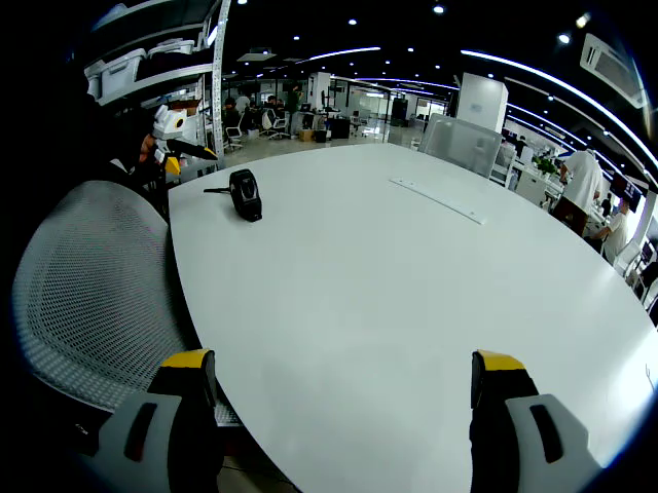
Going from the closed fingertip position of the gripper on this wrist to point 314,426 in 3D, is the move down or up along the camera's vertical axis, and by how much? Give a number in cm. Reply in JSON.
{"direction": "down", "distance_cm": 9.4}

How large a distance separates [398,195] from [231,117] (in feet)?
16.078

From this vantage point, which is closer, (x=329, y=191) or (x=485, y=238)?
(x=485, y=238)

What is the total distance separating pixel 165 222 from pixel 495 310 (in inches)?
25.76

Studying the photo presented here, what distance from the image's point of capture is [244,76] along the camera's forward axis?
4.458 metres

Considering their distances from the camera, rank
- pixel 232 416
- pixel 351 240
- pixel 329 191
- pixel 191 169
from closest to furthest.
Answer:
1. pixel 232 416
2. pixel 351 240
3. pixel 329 191
4. pixel 191 169

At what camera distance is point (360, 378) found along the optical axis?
0.626 ft

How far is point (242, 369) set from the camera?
186 mm

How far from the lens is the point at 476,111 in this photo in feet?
10.771

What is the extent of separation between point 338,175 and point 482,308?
0.531 meters

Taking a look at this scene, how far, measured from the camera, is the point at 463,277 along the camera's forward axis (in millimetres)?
312

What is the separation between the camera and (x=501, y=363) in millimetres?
74

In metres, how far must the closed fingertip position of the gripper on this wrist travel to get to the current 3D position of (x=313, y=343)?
0.105

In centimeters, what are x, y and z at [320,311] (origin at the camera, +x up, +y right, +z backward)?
(-7.1, -2.0, -25.4)

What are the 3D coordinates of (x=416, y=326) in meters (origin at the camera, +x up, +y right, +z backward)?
(-0.089, 0.097, -0.242)

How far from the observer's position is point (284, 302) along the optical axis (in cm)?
26.1

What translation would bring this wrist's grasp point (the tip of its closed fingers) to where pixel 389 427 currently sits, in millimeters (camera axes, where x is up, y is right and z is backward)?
(-100, 44, -23)

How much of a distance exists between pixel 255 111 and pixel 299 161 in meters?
5.565

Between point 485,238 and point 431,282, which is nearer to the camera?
point 431,282

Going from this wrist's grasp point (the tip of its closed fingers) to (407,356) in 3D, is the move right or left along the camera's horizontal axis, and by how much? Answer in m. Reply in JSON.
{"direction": "right", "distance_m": 0.073}

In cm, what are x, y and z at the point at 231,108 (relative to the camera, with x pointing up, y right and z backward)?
(321.1, -233.1, -365.7)

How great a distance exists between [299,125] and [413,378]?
5.587m

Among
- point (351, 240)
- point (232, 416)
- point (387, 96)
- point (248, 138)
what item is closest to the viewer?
point (232, 416)

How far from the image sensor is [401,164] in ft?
2.626

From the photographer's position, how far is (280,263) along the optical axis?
315 millimetres

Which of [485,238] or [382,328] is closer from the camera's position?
[382,328]

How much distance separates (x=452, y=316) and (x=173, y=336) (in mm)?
363
